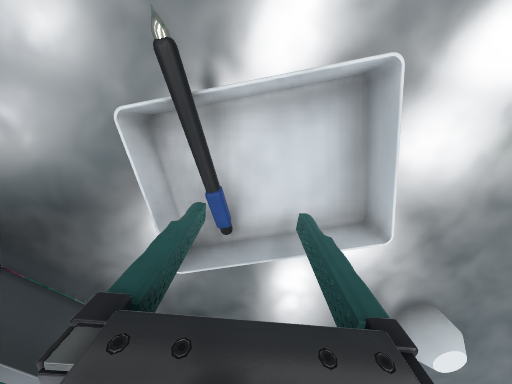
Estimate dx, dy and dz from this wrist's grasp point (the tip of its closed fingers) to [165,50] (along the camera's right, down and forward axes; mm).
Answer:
(-51, -106, -54)

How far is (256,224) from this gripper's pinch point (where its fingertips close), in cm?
6.2

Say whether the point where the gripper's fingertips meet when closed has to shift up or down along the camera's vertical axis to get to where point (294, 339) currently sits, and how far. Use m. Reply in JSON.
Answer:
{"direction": "down", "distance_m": 0.019}

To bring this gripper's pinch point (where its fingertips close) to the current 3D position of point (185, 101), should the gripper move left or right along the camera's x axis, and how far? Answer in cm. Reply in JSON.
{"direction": "left", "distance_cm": 4.5}

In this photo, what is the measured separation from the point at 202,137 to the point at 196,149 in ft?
0.035

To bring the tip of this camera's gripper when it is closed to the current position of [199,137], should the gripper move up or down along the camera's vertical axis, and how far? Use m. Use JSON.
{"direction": "up", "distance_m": 0.064}

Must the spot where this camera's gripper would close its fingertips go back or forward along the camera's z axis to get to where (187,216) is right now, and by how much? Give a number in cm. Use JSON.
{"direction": "back", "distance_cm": 3.4}

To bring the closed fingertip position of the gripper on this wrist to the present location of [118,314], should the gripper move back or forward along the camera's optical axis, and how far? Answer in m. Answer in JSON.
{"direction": "back", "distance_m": 0.114}

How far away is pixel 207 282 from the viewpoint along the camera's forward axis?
0.258m

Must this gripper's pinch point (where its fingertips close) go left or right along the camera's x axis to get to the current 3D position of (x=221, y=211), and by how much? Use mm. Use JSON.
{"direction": "left", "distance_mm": 31}

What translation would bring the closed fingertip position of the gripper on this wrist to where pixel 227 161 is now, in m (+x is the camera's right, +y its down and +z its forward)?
(-0.027, -0.054, 0.036)

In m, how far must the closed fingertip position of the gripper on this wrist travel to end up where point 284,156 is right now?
0.076

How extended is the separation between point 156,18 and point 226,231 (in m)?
0.178

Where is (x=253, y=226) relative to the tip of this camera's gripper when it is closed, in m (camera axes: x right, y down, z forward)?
(0.000, 0.020, 0.061)

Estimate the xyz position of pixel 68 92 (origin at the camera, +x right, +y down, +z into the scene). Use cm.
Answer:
(-18.4, -9.8, 18.5)

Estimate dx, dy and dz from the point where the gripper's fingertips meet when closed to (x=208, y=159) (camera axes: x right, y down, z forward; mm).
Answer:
(-37, -49, -7)

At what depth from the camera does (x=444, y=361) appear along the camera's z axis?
0.762 ft

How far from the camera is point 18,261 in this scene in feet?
0.817

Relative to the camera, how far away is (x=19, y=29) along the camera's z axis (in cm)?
16.9
